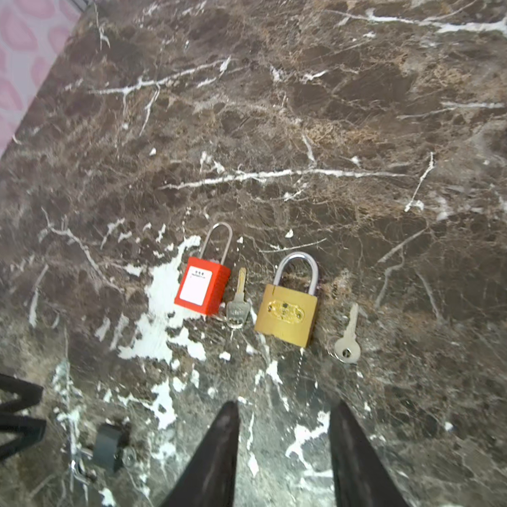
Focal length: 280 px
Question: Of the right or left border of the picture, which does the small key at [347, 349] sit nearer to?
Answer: right

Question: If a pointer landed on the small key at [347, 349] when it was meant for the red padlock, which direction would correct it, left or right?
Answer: left

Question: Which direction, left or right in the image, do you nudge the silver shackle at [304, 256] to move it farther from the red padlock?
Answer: right

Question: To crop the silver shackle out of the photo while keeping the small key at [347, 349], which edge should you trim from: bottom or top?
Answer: top

